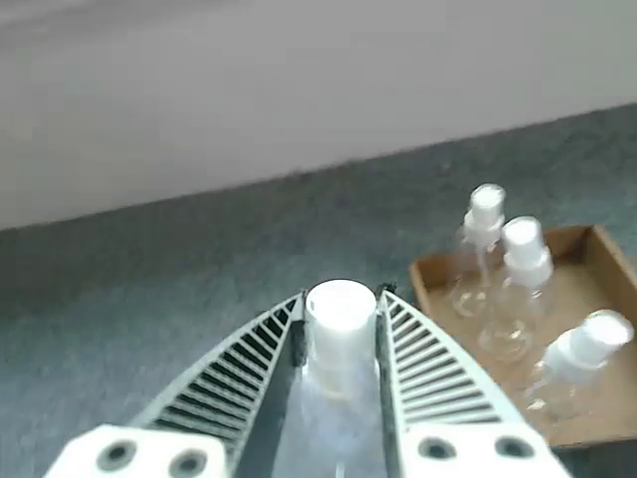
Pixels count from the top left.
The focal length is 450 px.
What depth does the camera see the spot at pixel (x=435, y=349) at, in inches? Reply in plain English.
From the viewpoint of this photo, the spot at pixel (x=435, y=349) is 4.2 in away.
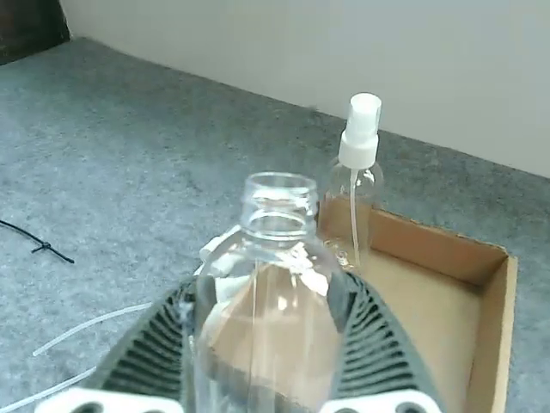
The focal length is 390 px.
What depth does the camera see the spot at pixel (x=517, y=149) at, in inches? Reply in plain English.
From the viewpoint of this photo, the spot at pixel (x=517, y=149) is 15.5 in away.
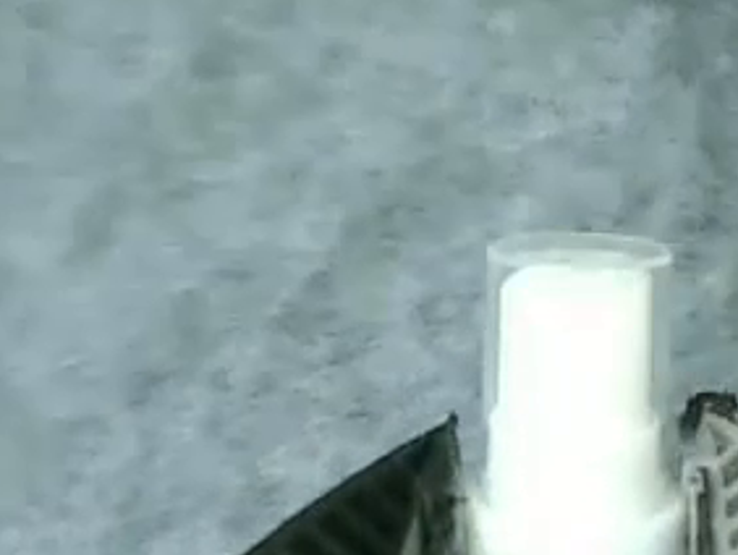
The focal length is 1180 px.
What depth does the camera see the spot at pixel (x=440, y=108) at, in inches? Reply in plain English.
From the viewpoint of this photo, the spot at pixel (x=440, y=108) is 5.9 in away.
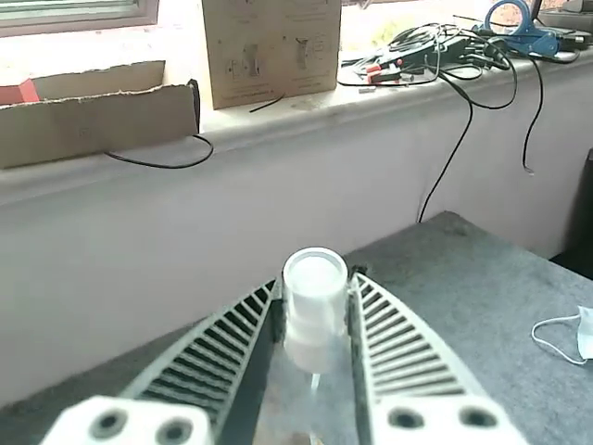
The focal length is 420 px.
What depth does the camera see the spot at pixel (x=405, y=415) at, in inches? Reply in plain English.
From the viewpoint of this photo, the spot at pixel (x=405, y=415) is 3.0 in away.
